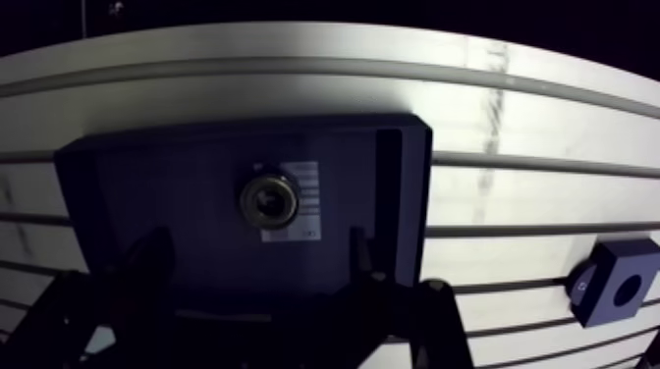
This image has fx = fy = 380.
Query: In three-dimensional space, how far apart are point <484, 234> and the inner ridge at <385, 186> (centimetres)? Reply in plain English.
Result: 9.0 cm
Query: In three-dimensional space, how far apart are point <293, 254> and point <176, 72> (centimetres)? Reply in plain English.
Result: 13.0 cm
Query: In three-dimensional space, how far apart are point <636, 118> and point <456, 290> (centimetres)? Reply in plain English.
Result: 19.4 cm
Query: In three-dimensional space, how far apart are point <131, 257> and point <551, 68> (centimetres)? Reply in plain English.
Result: 24.6 cm
